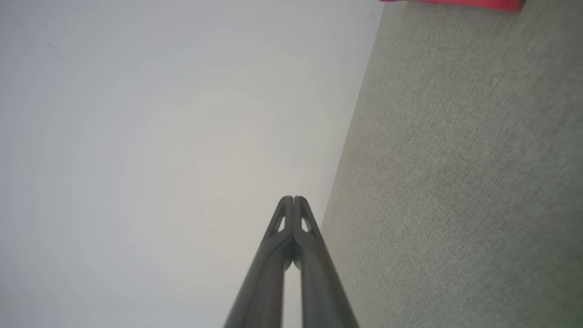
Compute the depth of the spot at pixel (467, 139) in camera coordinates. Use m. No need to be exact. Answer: 0.14 metres or so.
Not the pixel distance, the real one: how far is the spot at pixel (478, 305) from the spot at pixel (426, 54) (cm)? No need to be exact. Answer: It comes to 19 centimetres.
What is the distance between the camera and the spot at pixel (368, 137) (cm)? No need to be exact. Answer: About 29 centimetres from the camera.
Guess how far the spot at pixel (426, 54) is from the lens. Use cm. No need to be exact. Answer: Roughly 19 centimetres.
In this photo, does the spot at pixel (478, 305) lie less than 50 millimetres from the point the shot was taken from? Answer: No
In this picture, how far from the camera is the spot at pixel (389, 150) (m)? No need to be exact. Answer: Its depth is about 0.23 metres.
